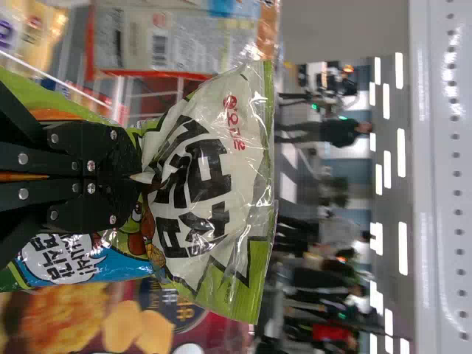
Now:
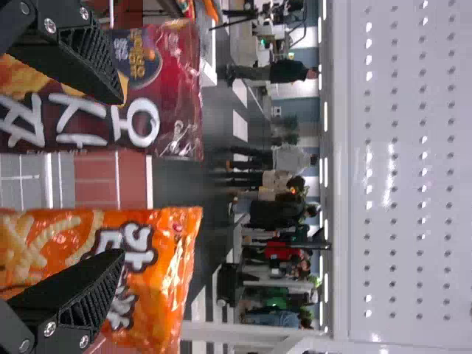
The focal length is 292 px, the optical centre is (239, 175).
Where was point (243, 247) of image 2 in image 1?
[284, 318]
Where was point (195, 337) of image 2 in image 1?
out of view
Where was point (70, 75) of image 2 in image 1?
moved
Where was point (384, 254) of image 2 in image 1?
out of view
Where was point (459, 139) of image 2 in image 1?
out of view
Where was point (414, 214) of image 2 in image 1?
out of view
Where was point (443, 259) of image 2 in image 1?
out of view
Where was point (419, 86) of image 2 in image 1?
out of view
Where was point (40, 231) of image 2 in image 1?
out of view
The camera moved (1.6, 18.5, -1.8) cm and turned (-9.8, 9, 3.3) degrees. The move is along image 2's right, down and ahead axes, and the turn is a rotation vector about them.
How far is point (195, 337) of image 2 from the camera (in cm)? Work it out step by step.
In image 1: out of view, so can't triangulate
Depth by eye ≈ 32.7 cm
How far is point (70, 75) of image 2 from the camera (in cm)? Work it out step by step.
In image 1: it moved, so can't triangulate
Depth by eye ≈ 12.1 cm
